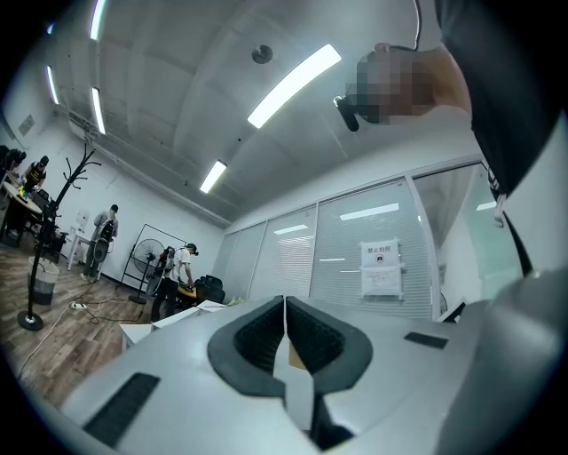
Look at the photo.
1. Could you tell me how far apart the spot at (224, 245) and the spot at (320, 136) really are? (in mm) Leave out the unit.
4102
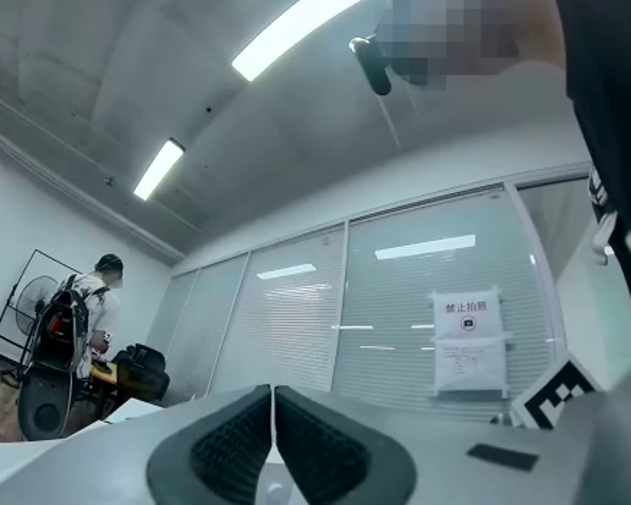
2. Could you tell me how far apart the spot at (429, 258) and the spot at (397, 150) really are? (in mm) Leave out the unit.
1213
